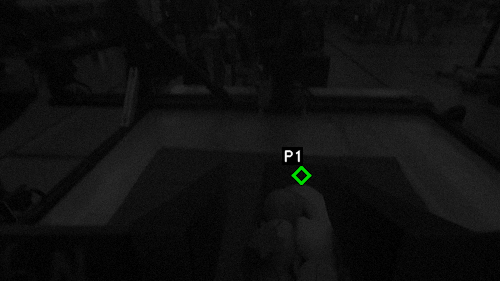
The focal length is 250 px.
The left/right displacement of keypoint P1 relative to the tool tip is 6.2 centimetres right.
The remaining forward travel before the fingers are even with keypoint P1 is 21.7 centimetres.
